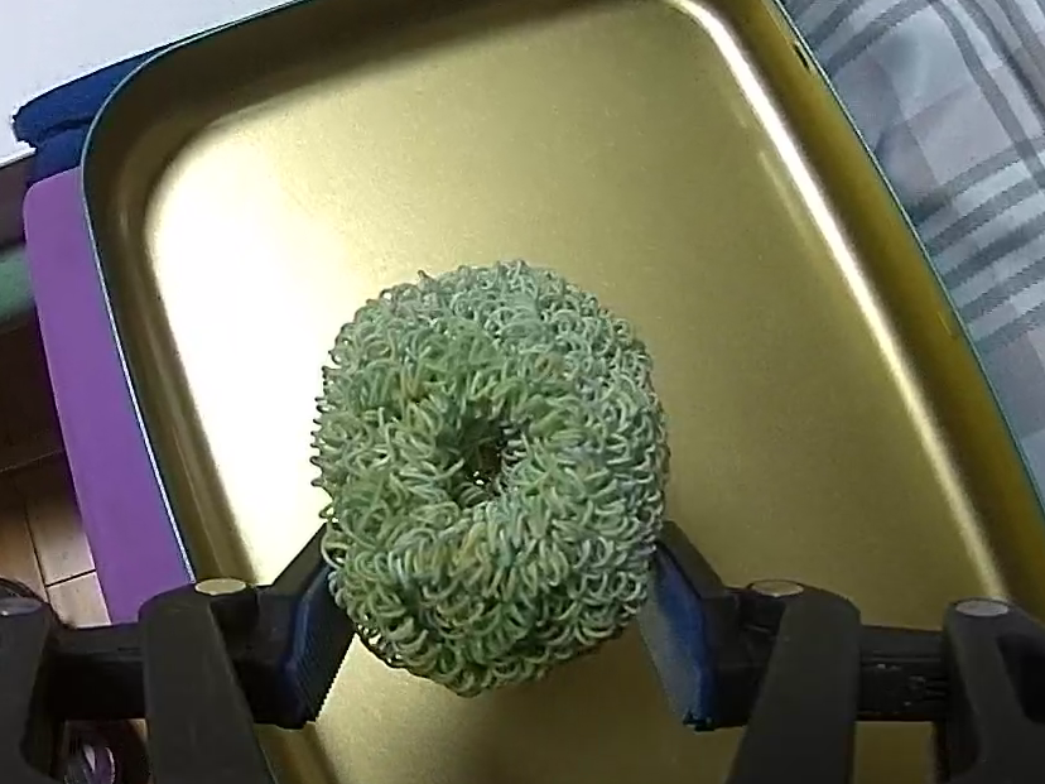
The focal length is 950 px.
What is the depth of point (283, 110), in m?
0.264
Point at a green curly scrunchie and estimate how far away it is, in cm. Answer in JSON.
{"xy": [486, 417], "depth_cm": 11.6}
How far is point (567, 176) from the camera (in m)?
0.261
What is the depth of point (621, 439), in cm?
11.6
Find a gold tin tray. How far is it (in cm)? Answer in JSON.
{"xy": [606, 104], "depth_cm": 26.8}
